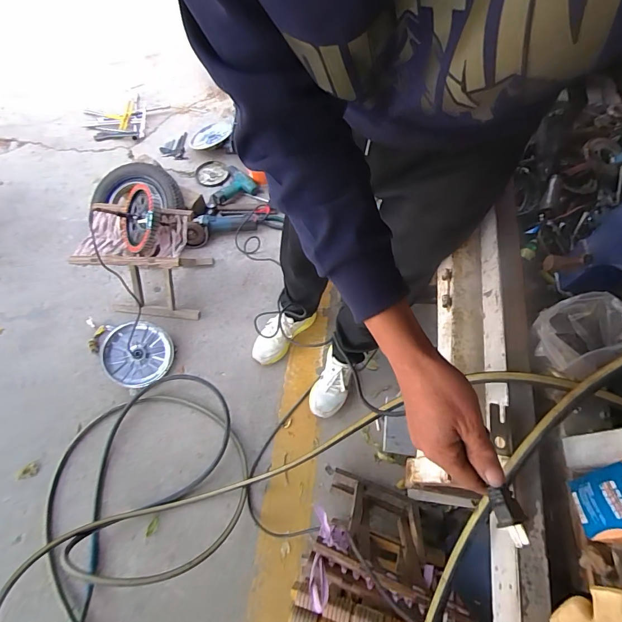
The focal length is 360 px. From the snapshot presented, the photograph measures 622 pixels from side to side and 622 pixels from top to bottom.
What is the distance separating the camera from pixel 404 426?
3.266 feet

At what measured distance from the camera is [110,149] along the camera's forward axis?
170.1cm

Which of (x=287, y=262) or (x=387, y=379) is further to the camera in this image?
(x=387, y=379)

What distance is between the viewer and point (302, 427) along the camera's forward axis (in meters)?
1.099

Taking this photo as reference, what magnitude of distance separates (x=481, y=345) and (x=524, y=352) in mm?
67

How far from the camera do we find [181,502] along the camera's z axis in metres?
0.985

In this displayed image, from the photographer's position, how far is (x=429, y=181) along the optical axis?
50.8cm

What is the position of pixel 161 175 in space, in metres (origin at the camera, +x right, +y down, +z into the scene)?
(-0.572, -0.519, 1.381)

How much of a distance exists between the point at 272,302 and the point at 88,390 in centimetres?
67.4

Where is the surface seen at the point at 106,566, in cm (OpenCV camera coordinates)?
(-53.0, 66.2, 93.8)

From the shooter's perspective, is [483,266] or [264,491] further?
[264,491]

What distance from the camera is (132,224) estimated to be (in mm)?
1072

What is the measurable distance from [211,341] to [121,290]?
42.9 centimetres

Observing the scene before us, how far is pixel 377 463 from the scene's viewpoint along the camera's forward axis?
3.479 feet

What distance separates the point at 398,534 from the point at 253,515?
38.6cm

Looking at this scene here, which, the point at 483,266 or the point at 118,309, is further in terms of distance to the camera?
the point at 118,309

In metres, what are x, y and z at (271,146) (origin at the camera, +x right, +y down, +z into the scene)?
(-0.033, -0.139, 0.307)

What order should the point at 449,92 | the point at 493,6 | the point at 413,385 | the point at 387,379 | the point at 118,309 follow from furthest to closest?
the point at 118,309 > the point at 387,379 > the point at 413,385 > the point at 449,92 > the point at 493,6

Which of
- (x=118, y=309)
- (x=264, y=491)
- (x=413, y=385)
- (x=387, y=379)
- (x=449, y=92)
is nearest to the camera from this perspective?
(x=449, y=92)

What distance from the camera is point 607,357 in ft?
1.549

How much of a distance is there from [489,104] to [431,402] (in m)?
0.226

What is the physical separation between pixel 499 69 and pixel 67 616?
1.292m

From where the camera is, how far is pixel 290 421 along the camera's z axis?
3.630ft
